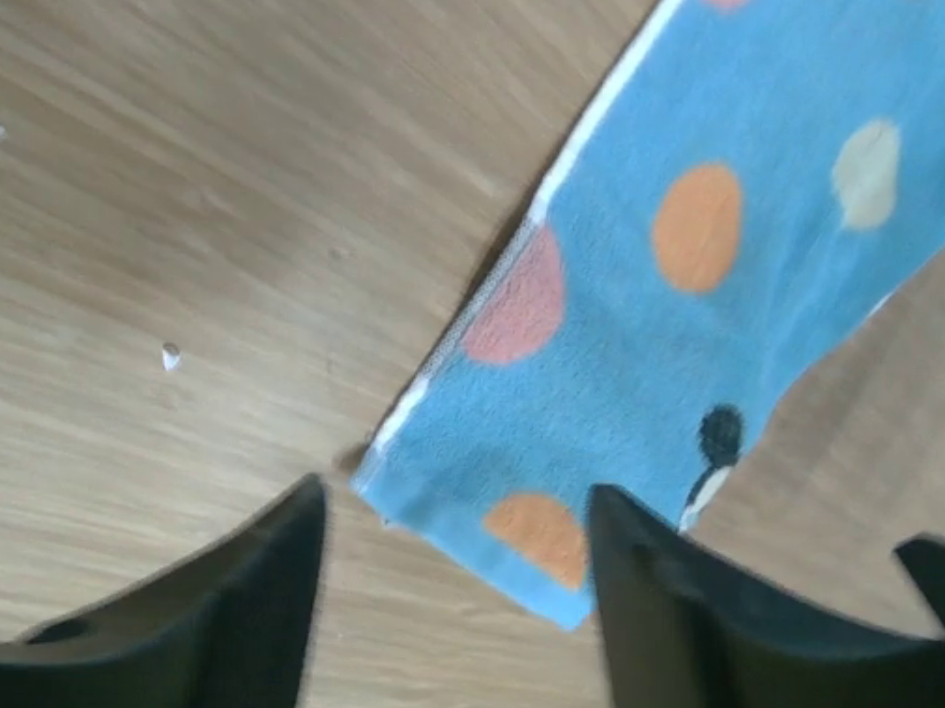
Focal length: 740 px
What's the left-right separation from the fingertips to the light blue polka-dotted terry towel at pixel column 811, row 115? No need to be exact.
right: 5 inches
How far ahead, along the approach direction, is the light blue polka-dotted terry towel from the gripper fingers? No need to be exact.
7 inches
